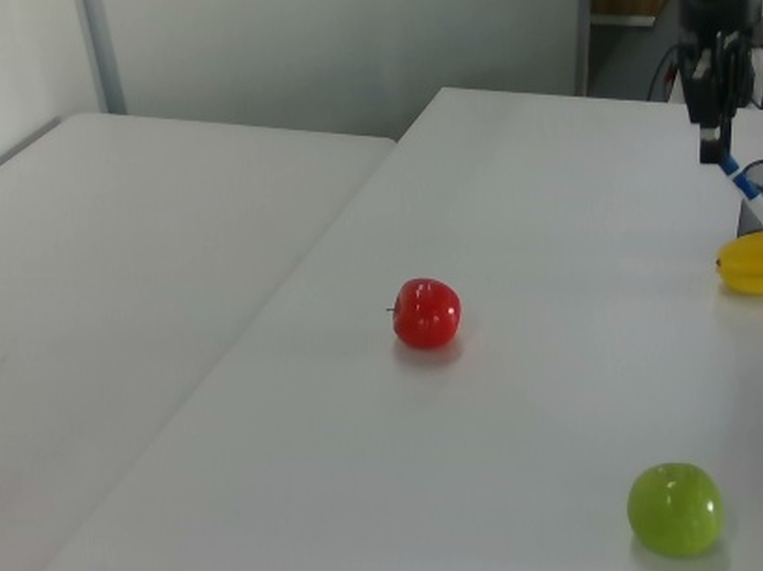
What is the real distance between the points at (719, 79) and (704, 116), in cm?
3.5
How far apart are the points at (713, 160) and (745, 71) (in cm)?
9.6
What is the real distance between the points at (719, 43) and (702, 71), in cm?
3.1
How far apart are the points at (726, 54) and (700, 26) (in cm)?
3.9
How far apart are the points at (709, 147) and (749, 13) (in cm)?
12.7
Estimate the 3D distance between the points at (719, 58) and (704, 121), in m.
0.058
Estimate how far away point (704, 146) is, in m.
1.088
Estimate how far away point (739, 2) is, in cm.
101.0
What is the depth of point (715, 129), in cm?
107.4
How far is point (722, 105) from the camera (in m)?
1.062
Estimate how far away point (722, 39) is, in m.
1.032
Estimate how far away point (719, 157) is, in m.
1.092
